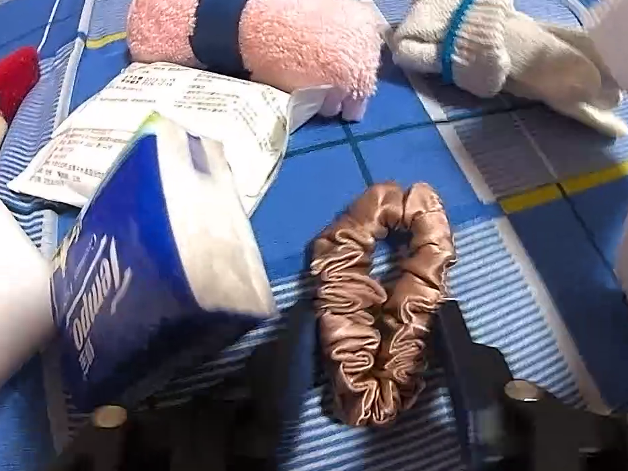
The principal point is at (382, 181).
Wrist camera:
**Express the location of the blue tissue pack relative to the camera as a 3D vector in cm, with the axes being x right, y up, z forward.**
(-4.1, -1.3, 7.0)

**in camera coordinates (x right, y up, z forward), what is the position of the white printed packet? use cm.**
(-4.2, 2.7, 13.5)

**Estimate the camera-relative 3D coordinates of the brown satin scrunchie. Units: cm. Axes: x right, y up, z forward.**
(-0.1, -3.6, 11.3)

